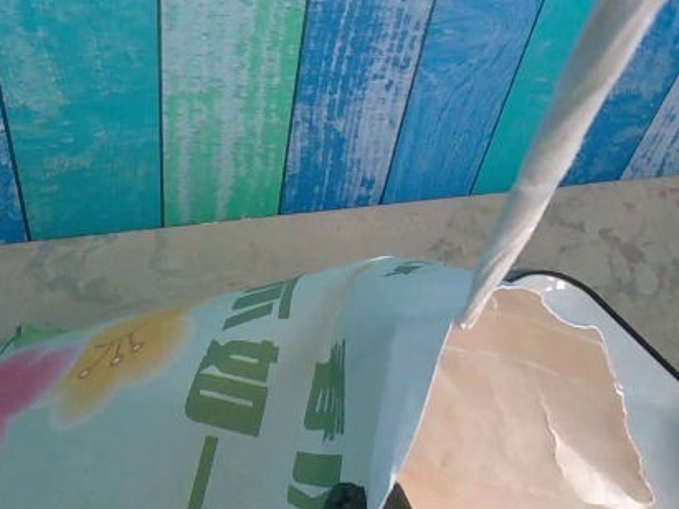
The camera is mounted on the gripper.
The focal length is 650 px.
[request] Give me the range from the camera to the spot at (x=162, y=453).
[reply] about 17.7 cm
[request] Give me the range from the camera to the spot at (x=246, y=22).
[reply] about 42.9 cm
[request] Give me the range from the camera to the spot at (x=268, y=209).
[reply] about 54.0 cm
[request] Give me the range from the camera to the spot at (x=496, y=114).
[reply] about 56.0 cm
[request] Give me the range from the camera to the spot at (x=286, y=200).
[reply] about 54.0 cm
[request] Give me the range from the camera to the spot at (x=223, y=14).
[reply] about 41.9 cm
